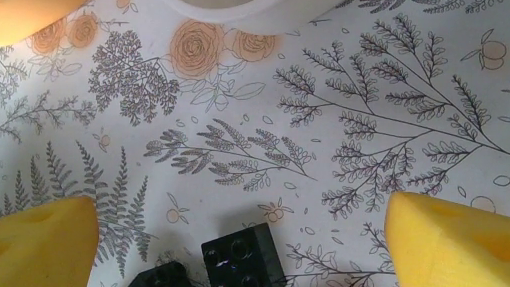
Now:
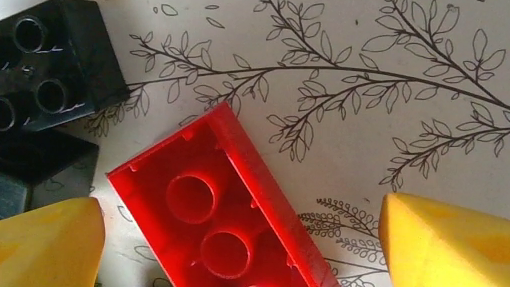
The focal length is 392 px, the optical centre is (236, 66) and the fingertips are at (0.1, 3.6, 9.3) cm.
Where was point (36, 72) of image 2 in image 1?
[239, 269]
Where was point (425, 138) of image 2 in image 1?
out of view
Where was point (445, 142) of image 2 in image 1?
out of view
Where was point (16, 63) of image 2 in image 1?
[229, 262]
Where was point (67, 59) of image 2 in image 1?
[257, 263]
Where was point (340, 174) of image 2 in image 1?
out of view
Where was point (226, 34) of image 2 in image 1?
[344, 248]
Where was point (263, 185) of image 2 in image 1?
out of view
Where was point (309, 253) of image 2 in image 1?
out of view
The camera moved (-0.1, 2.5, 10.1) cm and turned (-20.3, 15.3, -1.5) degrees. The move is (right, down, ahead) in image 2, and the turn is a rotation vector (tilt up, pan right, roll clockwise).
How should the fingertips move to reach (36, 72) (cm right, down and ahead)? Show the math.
Same point in image 1: (239, 269)
Lens distortion: small
Without the rotation = (239, 269) rotated by (20.3, -15.3, 1.5) degrees = (133, 117)
Disparity in x = 133 - 36 = 97 px
Pixels from centre = 133 - 236 = -103 px
Depth = (focal length * move right - pixels from centre * move ahead) / disparity = (392 * (-0.1) - (-103) * 10.1) / 97 = (-39.2 - (-1040.3)) / 97 = 1001.1 / 97 = 10.3 cm
Right of the camera = (x - centre x) * depth / focal length = (36 - 236) * 10.3 / 392 = -5.3 cm
Down from the camera = (y - centre y) * depth / focal length = (72 - 66) * 10.3 / 392 = 0.2 cm
Offset = (right, down, depth) - fingertips = (-5.3, 0.2, 10.3) - (0.1, 3.6, 9.3) = (-5.4, -3.4, 1.0) cm
If I closed now, would that point be between the fingertips? no
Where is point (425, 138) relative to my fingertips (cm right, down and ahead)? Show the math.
Same point in image 1: out of view, so can't triangulate
Depth by eye ~ 10.3 cm
Right of the camera = (x - centre x) * depth / focal length = (425 - 236) * 10.3 / 392 = 5.0 cm
Down from the camera = (y - centre y) * depth / focal length = (138 - 66) * 10.3 / 392 = 1.9 cm
Offset = (right, down, depth) - fingertips = (5.0, 1.9, 10.3) - (0.1, 3.6, 9.3) = (4.9, -1.7, 1.0) cm
If I closed now, would that point be between the fingertips? no
